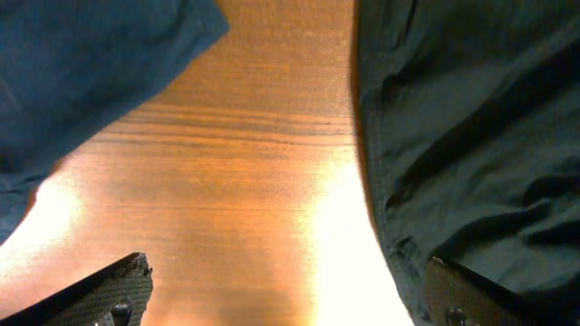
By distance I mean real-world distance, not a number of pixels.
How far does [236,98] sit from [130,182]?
0.442 ft

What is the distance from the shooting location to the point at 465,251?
28.8 cm

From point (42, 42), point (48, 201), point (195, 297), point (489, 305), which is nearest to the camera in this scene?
point (489, 305)

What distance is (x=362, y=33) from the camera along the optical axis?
0.23 m

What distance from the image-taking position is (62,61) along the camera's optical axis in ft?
0.78

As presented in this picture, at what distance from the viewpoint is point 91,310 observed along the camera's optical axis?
6.7cm

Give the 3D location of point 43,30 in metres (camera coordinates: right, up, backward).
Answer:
(-0.192, 0.104, -0.229)

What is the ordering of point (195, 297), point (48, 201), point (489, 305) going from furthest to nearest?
point (195, 297), point (48, 201), point (489, 305)

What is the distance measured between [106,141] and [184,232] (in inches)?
4.57

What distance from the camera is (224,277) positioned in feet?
1.09

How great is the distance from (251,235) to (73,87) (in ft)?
0.69

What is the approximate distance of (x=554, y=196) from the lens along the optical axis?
0.26 meters

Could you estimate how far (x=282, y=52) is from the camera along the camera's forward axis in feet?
0.80

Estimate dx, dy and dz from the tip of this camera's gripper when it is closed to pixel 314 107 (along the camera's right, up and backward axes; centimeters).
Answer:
(2.5, 8.3, -16.6)

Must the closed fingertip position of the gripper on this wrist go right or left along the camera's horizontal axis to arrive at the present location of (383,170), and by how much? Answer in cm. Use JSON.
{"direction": "right", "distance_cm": 8.9}

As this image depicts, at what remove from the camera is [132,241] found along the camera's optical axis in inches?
12.21

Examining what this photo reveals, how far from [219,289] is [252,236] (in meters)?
0.08

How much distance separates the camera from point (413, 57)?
23.2cm

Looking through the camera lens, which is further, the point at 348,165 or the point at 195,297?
the point at 195,297

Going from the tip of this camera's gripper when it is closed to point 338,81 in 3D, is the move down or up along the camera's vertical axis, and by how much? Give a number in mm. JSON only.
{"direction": "up", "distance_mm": 104}

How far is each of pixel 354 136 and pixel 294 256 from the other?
14.9 centimetres

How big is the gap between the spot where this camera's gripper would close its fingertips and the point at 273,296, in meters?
0.28

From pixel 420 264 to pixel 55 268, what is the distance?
0.40 meters

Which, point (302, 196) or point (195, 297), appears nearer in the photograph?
point (302, 196)

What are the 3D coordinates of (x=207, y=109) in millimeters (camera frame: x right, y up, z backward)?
(-70, 46, -258)

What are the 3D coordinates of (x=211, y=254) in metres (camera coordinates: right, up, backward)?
(-0.082, -0.100, -0.319)

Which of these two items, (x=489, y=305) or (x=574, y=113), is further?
(x=574, y=113)
